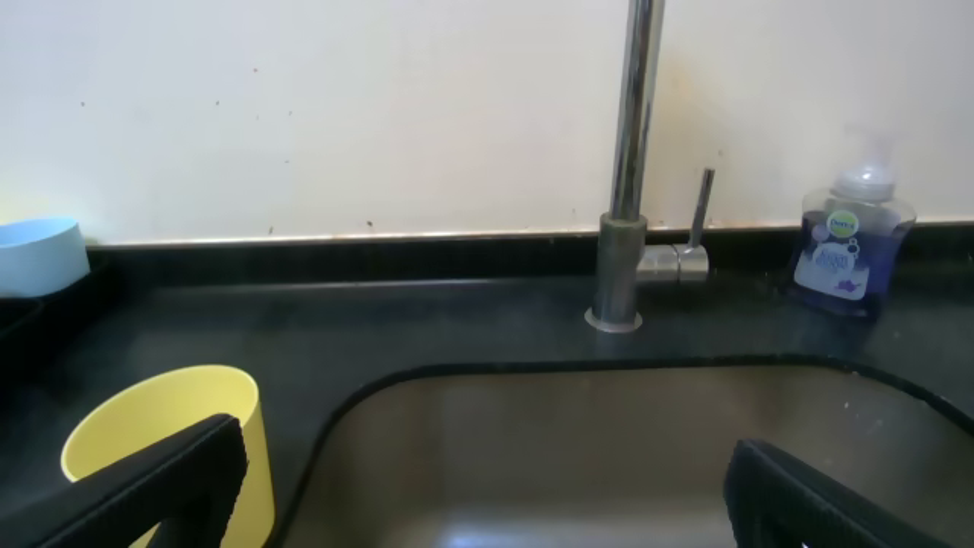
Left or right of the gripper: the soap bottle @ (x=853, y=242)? Right.
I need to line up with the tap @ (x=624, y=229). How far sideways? Right 8.0 centimeters.
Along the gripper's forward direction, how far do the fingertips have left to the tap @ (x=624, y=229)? 24.6 centimeters.
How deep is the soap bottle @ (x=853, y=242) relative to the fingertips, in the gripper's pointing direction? 26.5 centimeters.
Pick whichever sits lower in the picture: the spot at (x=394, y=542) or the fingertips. The spot at (x=394, y=542).
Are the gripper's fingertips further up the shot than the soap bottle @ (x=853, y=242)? No.
